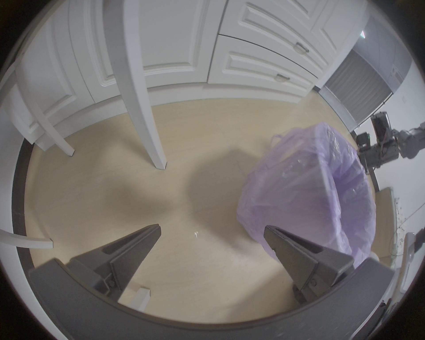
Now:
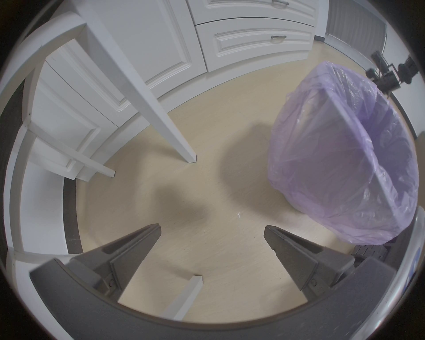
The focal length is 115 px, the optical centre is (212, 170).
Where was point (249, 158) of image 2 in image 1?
[218, 181]
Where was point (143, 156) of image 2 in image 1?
[109, 144]
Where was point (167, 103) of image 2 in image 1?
[155, 96]
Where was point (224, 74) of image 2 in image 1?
[220, 90]
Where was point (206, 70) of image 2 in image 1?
[205, 80]
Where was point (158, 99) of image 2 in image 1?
[148, 89]
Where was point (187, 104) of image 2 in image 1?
[174, 106]
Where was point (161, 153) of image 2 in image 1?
[130, 147]
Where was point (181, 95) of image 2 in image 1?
[171, 94]
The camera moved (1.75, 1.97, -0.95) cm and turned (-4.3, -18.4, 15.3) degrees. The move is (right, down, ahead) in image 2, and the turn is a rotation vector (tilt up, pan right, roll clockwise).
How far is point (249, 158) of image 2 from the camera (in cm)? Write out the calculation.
Match in image 1: (218, 181)
Lens distortion: small
Without the rotation = (218, 181) rotated by (4.3, 18.4, -15.3) degrees = (258, 166)
Parallax in x = 258 - 249 = 9 px, too small to triangulate
Depth ~ 30.2 cm
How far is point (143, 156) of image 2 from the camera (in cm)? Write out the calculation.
Match in image 1: (109, 144)
Lens distortion: too large to triangulate
Depth ~ 38.5 cm
